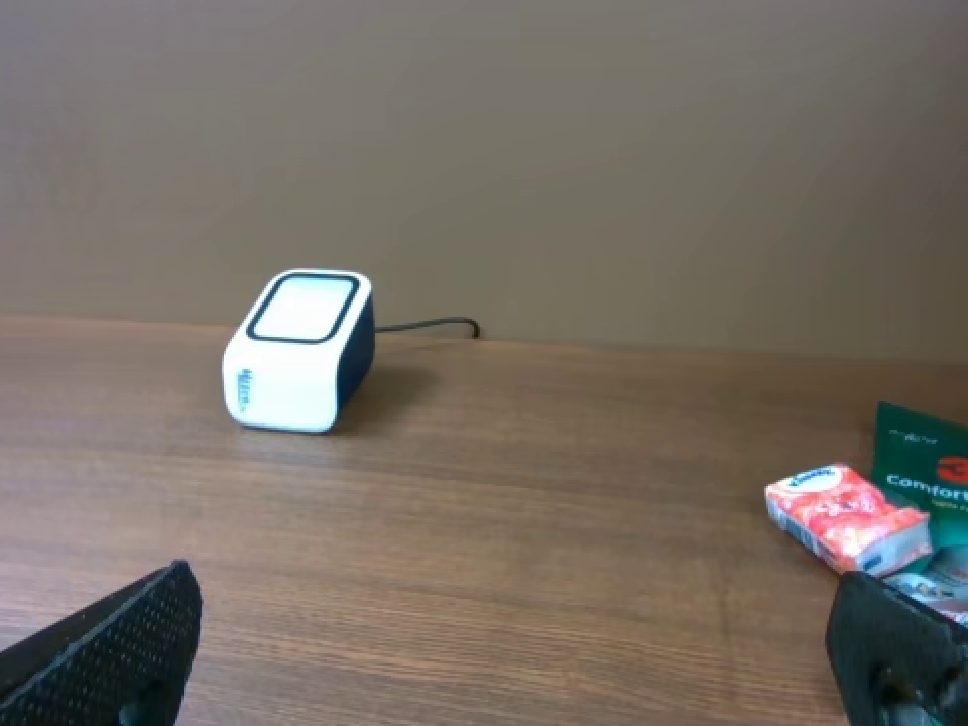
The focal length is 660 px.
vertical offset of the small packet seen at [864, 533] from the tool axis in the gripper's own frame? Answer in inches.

Go 6.0 in down.

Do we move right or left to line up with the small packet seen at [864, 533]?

Right for the small packet seen at [864, 533].

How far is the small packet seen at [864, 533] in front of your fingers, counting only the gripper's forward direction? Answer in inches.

About 7.9 in, forward only.

